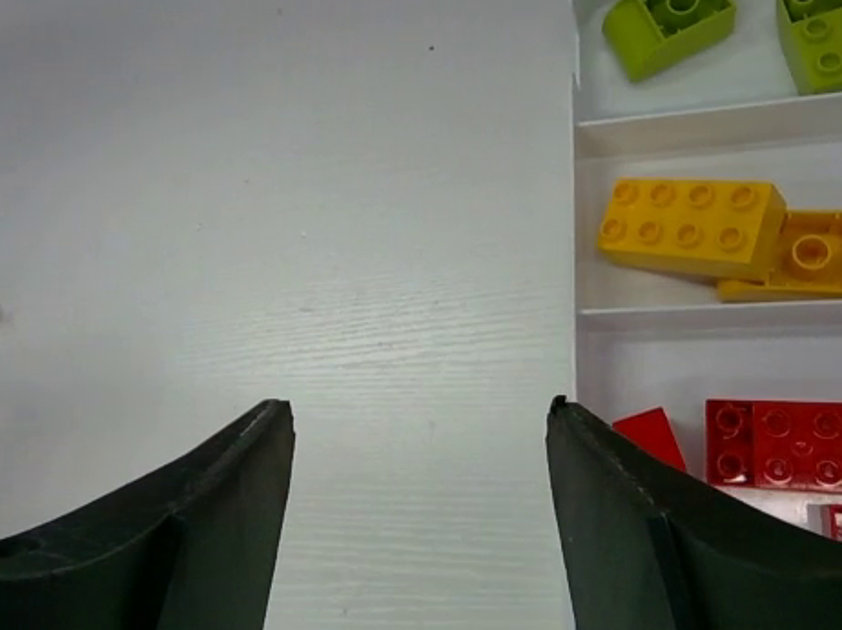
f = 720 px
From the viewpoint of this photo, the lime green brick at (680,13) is 29.7 cm away.
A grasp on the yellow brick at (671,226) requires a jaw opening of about 3.5 cm.
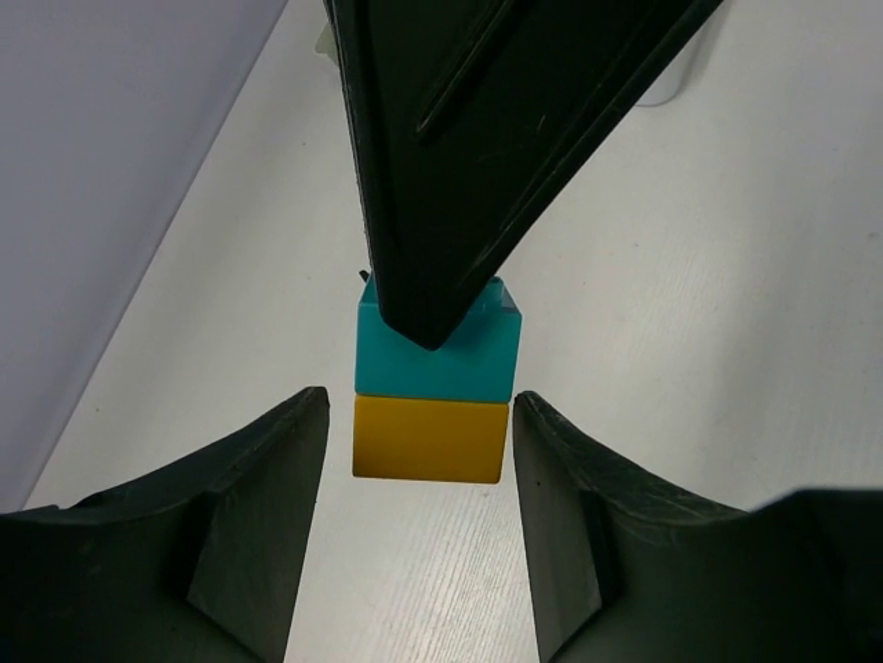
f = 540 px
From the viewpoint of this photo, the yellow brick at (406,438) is 11.1 cm away.
